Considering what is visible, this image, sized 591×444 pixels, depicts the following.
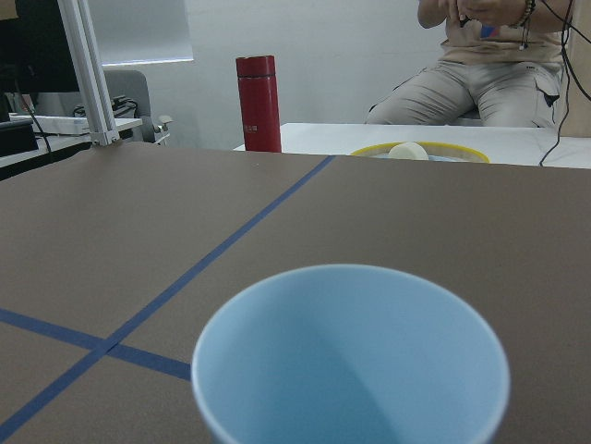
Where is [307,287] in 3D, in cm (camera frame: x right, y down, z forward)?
(0.4, 2.1, 14.0)

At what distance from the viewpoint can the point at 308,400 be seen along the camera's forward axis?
14.8 cm

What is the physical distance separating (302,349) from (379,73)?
2.369 metres

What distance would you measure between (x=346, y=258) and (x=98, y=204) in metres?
0.297

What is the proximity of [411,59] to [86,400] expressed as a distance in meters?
2.336

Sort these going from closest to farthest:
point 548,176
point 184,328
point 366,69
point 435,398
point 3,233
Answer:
point 435,398 < point 184,328 < point 3,233 < point 548,176 < point 366,69

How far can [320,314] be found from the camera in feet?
0.471

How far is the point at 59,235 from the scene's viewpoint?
1.322ft

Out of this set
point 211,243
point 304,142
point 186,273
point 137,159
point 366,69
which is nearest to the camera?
point 186,273

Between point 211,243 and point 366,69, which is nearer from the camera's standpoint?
point 211,243

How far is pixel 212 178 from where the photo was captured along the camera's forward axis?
532 mm

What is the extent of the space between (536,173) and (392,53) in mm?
1985

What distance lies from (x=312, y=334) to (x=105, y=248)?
11.20 inches

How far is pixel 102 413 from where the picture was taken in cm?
20.7

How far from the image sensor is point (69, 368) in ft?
0.776

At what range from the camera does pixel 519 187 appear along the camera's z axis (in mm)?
431

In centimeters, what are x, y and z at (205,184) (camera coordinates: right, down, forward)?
(-10.7, -4.6, 50.8)

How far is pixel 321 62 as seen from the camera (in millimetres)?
2384

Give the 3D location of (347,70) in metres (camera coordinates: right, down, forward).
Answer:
(0.287, -0.839, 2.356)

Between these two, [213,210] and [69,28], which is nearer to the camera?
[213,210]

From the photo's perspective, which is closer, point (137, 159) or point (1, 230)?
point (1, 230)

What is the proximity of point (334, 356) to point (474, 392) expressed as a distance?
4.7cm

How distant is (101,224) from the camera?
42.2 cm
